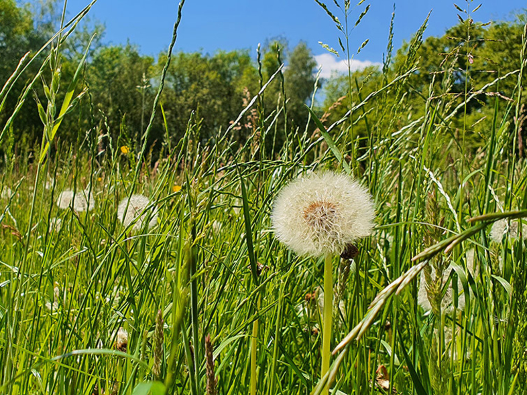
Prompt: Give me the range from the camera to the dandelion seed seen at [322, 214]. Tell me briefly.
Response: 29.4 cm.

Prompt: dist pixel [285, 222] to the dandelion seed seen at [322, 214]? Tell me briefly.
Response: My estimate is 2.0 cm.

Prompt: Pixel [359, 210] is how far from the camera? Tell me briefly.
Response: It's about 29.2 cm away.

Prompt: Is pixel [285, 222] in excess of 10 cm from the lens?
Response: yes

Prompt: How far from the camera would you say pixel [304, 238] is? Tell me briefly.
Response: 28.9 cm from the camera.

